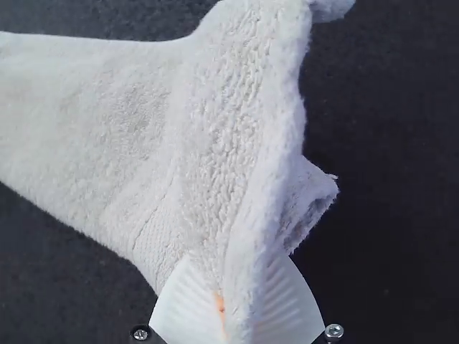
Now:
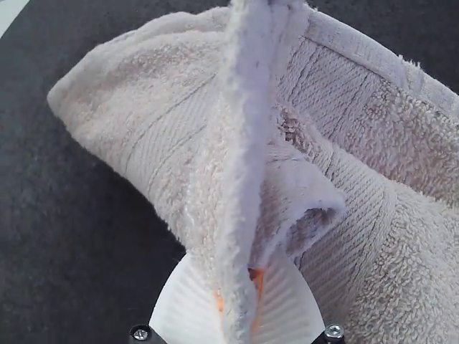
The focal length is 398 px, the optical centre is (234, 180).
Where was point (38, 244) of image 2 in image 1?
out of view
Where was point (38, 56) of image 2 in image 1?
out of view
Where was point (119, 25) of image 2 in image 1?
out of view
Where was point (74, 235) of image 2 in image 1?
out of view
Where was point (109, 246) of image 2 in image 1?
out of view
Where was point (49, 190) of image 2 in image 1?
out of view
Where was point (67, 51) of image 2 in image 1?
out of view
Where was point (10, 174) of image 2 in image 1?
out of view
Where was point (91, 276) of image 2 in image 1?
out of view
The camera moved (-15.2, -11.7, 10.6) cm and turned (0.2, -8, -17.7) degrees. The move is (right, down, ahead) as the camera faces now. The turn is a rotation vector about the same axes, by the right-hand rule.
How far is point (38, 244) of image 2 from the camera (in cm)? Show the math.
Match in image 1: out of view, so can't triangulate
Depth ≈ 22.9 cm
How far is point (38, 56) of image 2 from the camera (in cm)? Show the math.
Match in image 1: out of view, so can't triangulate
Depth ≈ 29.6 cm
